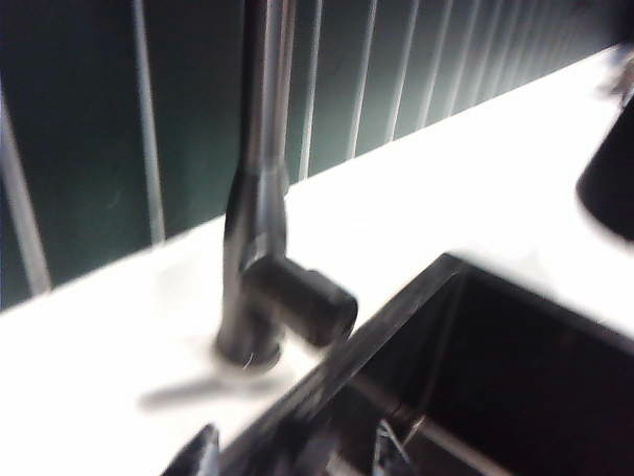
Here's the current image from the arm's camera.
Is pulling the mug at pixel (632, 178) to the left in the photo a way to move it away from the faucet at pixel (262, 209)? No.
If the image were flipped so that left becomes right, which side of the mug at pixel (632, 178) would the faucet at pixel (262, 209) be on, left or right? Right.
